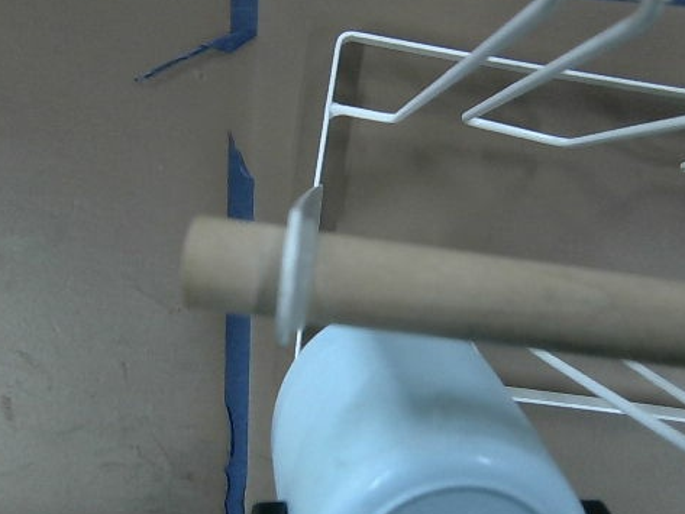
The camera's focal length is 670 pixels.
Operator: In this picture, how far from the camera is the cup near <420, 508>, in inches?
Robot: Looks like 4.5 inches.
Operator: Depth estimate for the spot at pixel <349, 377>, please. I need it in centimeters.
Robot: About 15.5 centimeters from the camera.
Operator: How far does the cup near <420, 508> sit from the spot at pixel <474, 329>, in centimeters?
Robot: Around 3.9 centimeters.
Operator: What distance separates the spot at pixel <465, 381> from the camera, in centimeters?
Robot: It's roughly 14.9 centimeters from the lens.
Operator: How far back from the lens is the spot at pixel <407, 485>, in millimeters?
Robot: The camera is 115 millimeters from the spot at pixel <407, 485>.
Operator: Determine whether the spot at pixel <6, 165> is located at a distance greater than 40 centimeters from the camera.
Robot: No.
